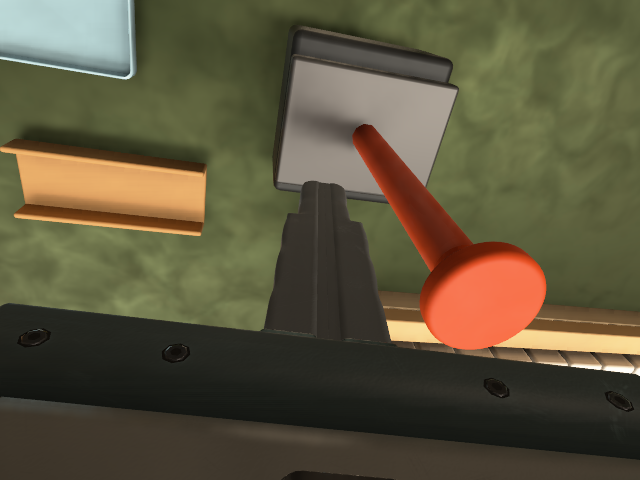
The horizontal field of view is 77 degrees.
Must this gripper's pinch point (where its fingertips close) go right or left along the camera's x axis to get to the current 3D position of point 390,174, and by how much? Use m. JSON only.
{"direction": "right", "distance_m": 0.049}

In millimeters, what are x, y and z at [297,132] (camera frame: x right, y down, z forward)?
(-21, -102, 381)

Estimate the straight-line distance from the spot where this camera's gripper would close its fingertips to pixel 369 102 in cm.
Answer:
20.5

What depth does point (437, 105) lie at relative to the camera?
38.3 cm

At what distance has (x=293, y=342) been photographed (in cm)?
7.7

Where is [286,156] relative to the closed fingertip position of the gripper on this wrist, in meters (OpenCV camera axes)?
(-0.033, -0.063, 0.184)

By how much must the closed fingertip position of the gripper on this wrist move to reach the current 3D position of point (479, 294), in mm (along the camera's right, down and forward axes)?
(66, 41, -39)

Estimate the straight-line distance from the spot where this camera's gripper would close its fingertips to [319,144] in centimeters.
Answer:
19.6

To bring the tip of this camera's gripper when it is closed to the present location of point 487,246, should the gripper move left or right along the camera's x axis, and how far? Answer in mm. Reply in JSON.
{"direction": "right", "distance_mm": 68}

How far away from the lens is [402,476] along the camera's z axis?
55 millimetres

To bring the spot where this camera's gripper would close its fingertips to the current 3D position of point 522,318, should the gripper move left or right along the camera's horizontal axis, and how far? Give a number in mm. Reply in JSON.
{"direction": "right", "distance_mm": 89}

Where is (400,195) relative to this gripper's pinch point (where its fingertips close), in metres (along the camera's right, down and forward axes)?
(0.051, -0.010, 0.048)

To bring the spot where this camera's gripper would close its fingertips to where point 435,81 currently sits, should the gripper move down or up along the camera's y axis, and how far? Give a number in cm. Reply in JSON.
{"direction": "up", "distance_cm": 13.0}

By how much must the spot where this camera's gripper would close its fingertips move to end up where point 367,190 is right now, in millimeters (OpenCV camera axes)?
(49, -33, 213)

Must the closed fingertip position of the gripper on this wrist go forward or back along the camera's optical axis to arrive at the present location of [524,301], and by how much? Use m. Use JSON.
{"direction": "back", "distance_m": 0.034}

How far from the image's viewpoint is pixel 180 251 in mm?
574

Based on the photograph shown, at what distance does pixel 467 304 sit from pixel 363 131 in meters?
0.24

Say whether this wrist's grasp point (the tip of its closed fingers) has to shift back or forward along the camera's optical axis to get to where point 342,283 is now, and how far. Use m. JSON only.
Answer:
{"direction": "back", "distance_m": 0.089}

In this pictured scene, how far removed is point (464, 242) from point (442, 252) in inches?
0.47
